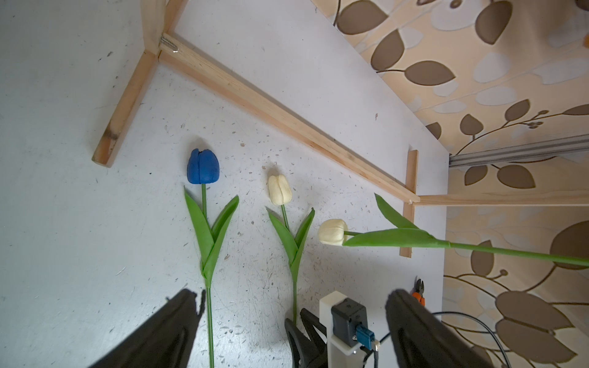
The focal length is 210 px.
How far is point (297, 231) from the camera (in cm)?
34.8
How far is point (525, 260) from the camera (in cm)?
59.0
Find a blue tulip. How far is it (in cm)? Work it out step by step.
Location: (203, 162)
Endpoints: (203, 151), (203, 183)
Apparent size = 183 - 151 = 32 px
Real size ≈ 3.6 cm
Distance from the camera = focal length * real size / apparent size = 210 * 3.6 / 32 = 23.6 cm
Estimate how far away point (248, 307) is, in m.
0.290
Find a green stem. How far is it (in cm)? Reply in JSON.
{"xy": [209, 308], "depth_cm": 25.9}
